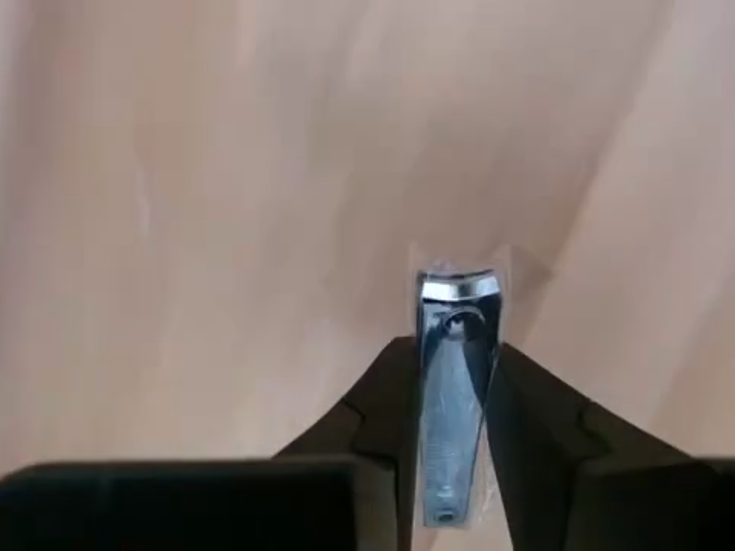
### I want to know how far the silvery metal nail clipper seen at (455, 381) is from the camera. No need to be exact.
~0.10 m

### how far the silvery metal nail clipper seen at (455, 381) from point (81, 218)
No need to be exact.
~0.10 m

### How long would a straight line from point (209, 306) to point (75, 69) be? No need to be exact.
~0.06 m

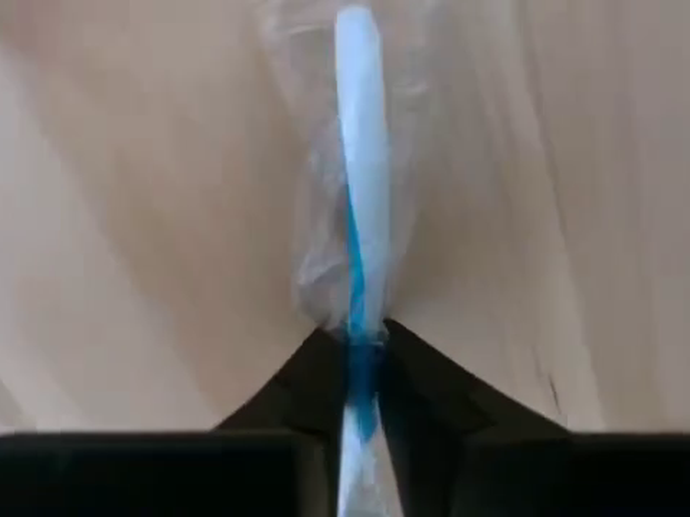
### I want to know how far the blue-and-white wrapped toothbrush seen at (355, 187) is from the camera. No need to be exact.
~0.10 m

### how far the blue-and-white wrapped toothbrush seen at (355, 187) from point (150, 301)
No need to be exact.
~0.06 m

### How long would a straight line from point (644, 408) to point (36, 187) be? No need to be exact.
~0.16 m

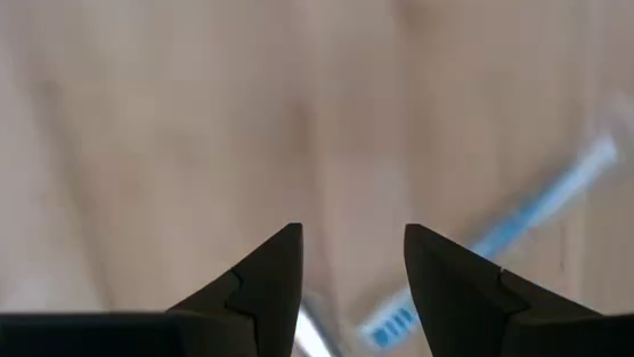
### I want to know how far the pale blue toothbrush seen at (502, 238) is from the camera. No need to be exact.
~0.20 m

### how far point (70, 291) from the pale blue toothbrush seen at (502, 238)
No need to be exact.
~0.26 m

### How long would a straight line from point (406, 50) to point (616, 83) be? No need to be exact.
~0.11 m

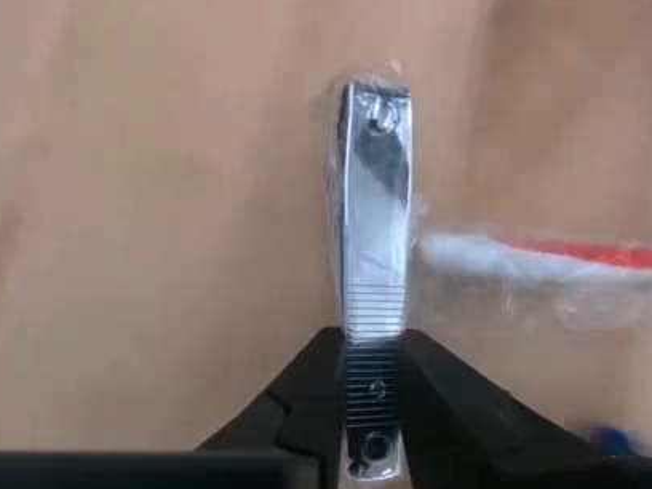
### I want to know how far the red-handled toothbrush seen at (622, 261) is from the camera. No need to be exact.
~0.12 m

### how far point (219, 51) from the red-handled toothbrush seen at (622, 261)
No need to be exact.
~0.11 m

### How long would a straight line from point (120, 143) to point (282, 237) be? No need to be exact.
~0.04 m

